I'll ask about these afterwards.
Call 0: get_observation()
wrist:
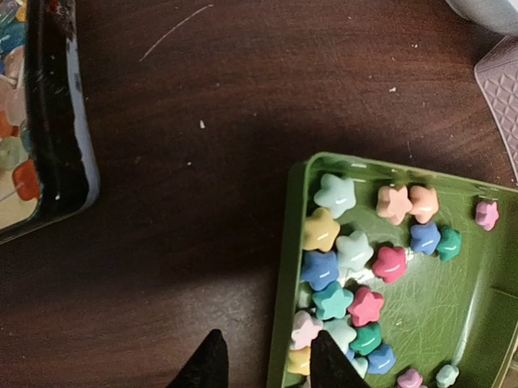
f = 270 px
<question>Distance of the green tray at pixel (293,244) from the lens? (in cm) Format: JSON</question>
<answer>{"result_cm": 11.4}</answer>
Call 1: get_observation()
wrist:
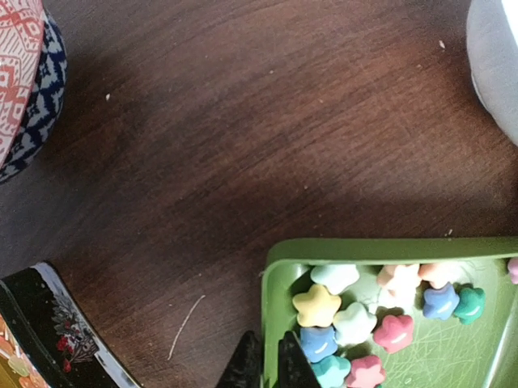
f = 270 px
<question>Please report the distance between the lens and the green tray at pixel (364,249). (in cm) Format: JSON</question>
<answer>{"result_cm": 11.5}</answer>
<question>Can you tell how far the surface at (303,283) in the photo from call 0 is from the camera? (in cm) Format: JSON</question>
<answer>{"result_cm": 14.7}</answer>
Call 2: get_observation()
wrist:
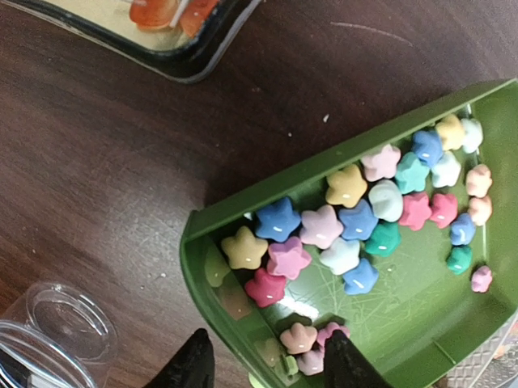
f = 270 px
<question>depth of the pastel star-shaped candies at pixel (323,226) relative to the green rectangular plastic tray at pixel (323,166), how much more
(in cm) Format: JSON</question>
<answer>{"result_cm": 3.0}</answer>
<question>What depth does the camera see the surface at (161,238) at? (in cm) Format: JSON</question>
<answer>{"result_cm": 14.1}</answer>
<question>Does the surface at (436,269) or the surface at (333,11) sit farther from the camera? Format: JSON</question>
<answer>{"result": "surface at (436,269)"}</answer>
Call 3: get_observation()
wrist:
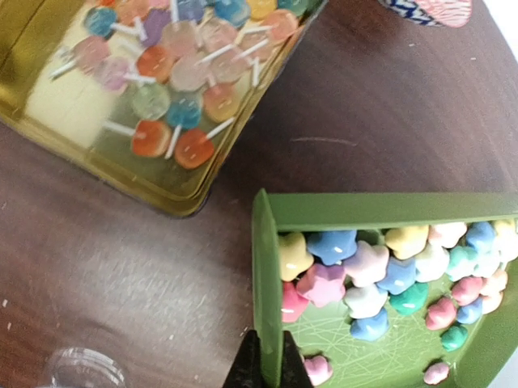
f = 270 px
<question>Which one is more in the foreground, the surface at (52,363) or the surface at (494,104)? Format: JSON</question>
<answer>{"result": "surface at (52,363)"}</answer>
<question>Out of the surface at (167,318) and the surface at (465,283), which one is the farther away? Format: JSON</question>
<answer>{"result": "surface at (167,318)"}</answer>
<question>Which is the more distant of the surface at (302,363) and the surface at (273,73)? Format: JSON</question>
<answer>{"result": "surface at (273,73)"}</answer>
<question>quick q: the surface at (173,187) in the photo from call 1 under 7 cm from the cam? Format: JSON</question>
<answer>{"result": false}</answer>
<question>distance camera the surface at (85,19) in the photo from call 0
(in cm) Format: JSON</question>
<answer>{"result_cm": 11.9}</answer>
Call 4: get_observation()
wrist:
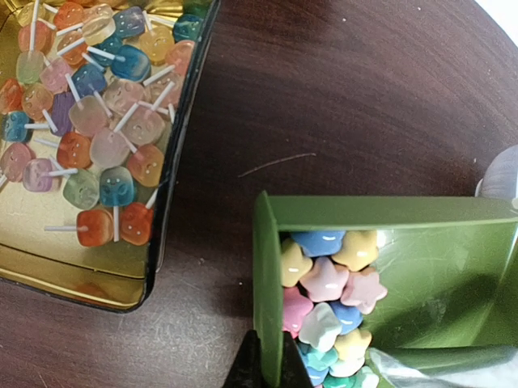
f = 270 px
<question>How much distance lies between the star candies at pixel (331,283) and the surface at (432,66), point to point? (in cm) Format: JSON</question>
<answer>{"result_cm": 24.2}</answer>
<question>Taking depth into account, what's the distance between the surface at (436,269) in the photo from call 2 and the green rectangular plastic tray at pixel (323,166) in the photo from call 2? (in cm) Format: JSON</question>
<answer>{"result_cm": 14.2}</answer>
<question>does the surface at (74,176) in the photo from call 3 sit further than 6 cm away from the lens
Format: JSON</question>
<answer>{"result": true}</answer>
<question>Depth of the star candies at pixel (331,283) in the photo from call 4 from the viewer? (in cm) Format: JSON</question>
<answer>{"result_cm": 11.8}</answer>
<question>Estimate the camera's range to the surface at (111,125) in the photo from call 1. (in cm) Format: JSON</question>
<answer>{"result_cm": 13.2}</answer>
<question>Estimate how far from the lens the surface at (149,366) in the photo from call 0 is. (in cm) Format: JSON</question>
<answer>{"result_cm": 14.2}</answer>
